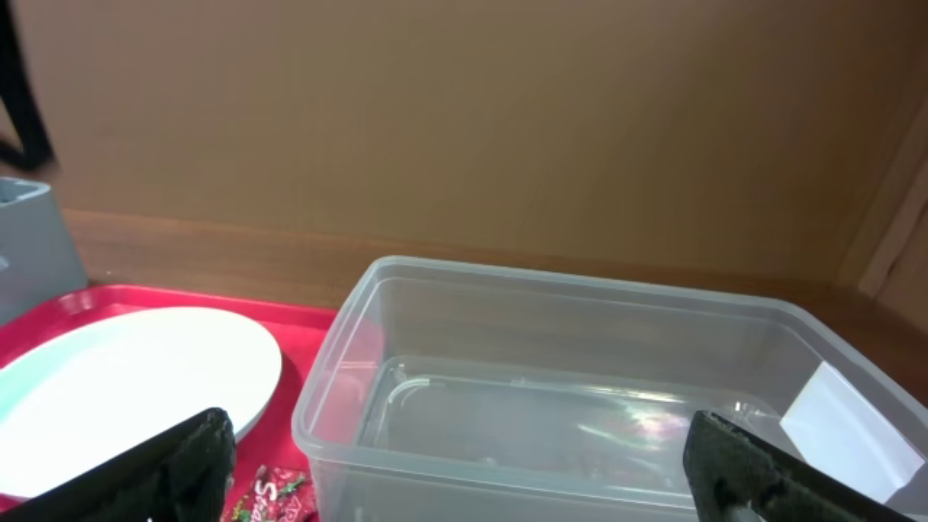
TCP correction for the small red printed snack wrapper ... Left 102mm, down 160mm.
